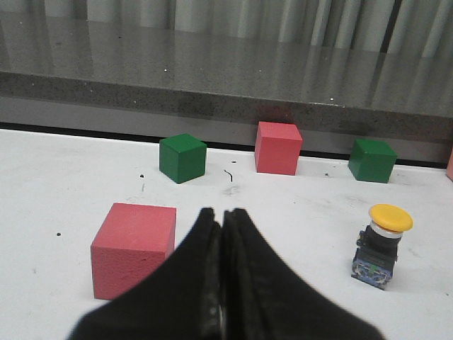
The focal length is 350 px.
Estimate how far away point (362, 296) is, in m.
0.33
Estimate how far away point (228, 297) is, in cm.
10.2
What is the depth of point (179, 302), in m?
0.06
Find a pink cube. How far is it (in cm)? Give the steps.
Location: (279, 141)
Endpoints: (276, 173), (280, 123)
Size in the image = sqrt((280 - 276)^2 + (173 - 123)^2) = 50 px
True size ≈ 7.8 cm
Distance from the camera = focal length * true size / size in the image = 350 * 7.8 / 50 = 54.6 cm
